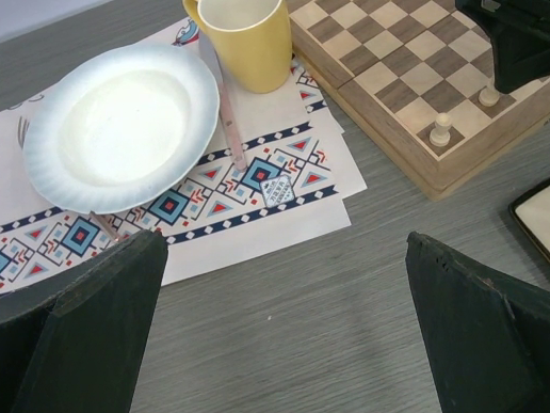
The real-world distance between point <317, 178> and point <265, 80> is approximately 11.9 cm.
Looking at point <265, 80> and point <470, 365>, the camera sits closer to point <470, 365>.
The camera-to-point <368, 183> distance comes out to 38.7 cm.
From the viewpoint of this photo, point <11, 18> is 59.5 cm away.
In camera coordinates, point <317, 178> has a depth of 39.9 cm.
